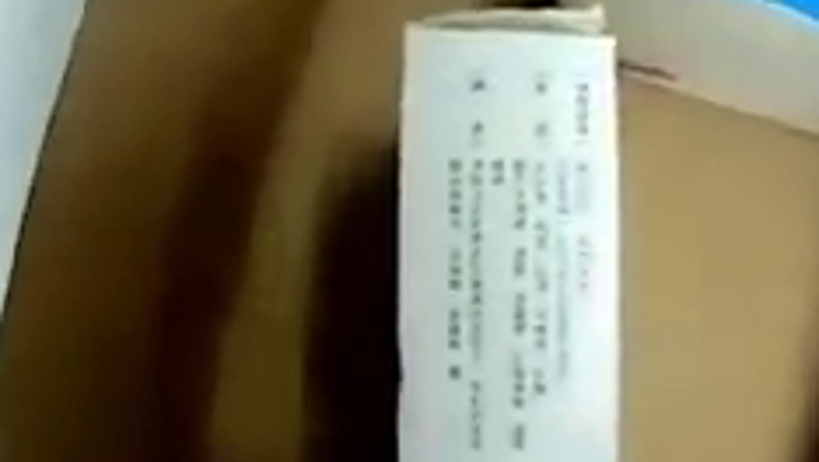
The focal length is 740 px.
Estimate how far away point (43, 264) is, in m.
0.070
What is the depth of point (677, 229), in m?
0.158
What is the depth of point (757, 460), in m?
0.153
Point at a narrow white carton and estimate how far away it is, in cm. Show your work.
Pixel: (509, 183)
Opposite edges: (400, 416), (617, 416)
Size in the image = 617 - 400 = 217 px
Real size ~ 2.6 cm
Distance = focal length * real size / size in the image = 740 * 2.6 / 217 = 8.9 cm
